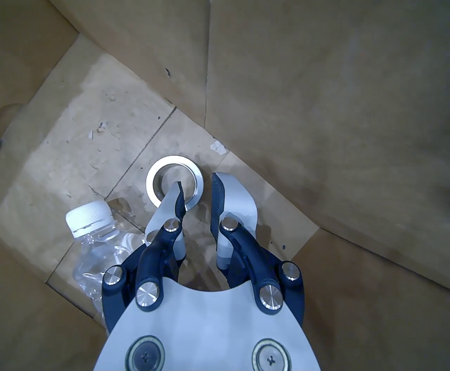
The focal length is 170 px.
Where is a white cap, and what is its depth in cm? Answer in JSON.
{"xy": [94, 215], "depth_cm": 12.6}
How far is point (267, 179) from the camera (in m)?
0.153
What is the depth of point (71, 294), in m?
0.162
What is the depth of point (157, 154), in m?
0.156
